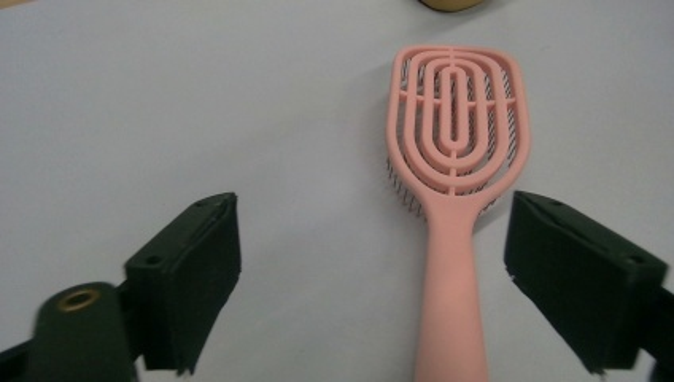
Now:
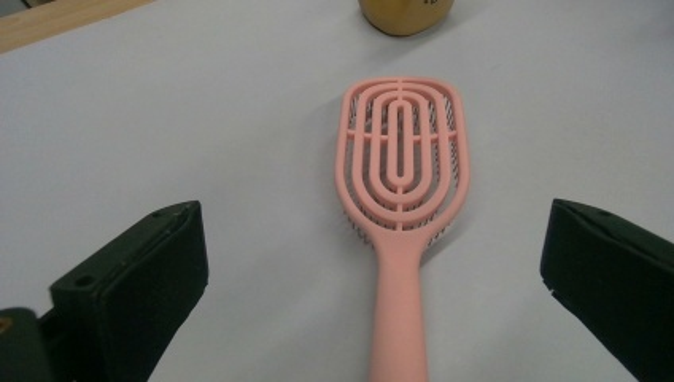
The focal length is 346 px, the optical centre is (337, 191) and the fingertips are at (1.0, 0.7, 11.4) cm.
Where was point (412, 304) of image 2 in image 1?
[467, 269]
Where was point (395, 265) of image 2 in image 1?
[447, 229]
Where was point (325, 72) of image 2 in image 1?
[370, 40]
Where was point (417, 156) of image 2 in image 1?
[472, 122]
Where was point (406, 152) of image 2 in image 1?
[460, 116]
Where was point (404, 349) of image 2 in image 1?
[460, 313]
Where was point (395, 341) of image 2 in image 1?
[450, 304]
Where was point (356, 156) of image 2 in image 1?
[409, 118]
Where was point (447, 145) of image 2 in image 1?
[505, 112]
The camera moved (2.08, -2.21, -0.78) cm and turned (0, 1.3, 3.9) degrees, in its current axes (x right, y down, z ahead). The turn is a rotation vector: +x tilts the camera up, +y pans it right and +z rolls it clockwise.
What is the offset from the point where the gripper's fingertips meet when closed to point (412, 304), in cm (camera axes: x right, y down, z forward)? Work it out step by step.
In image 1: (467, 269)
Lens distortion: small
Without the rotation = (467, 269) rotated by (0, -1.3, -3.9) degrees = (463, 260)
Parallax in x = 463 - 412 = 51 px
Pixels from centre = 463 - 337 = 126 px
Depth = (focal length · move right - pixels from centre · move ahead) / parallax = (346 · 2.08 - 126 · (-0.78)) / 51 = (719.68 - (-98.28)) / 51 = 817.96 / 51 = 16.0 cm
Right of the camera = (x - centre x) · depth / focal length = (412 - 337) · 16.0 / 346 = 3.5 cm
Down from the camera = (y - centre y) · depth / focal length = (304 - 191) · 16.0 / 346 = 5.2 cm
From the fingertips = (right, down, depth) - fingertips = (3.5, 5.2, 16.0) - (1.0, 0.7, 11.4) = (2.5, 4.5, 4.6) cm
Would closing now pinch that exact spot? no
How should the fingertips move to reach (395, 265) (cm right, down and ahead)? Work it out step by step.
In image 1: (447, 229)
Lens distortion: small
Without the rotation = (447, 229) rotated by (0, -1.3, -3.9) degrees = (441, 221)
Parallax in x = 441 - 395 = 46 px
Pixels from centre = 441 - 337 = 104 px
Depth = (focal length · move right - pixels from centre · move ahead) / parallax = (346 · 2.08 - 104 · (-0.78)) / 46 = (719.68 - (-81.12)) / 46 = 800.8 / 46 = 17.4 cm
Right of the camera = (x - centre x) · depth / focal length = (395 - 337) · 17.4 / 346 = 2.9 cm
Down from the camera = (y - centre y) · depth / focal length = (265 - 191) · 17.4 / 346 = 3.7 cm
From the fingertips = (right, down, depth) - fingertips = (2.9, 3.7, 17.4) - (1.0, 0.7, 11.4) = (1.9, 3.0, 6.0) cm
Would closing now pinch that exact spot? no
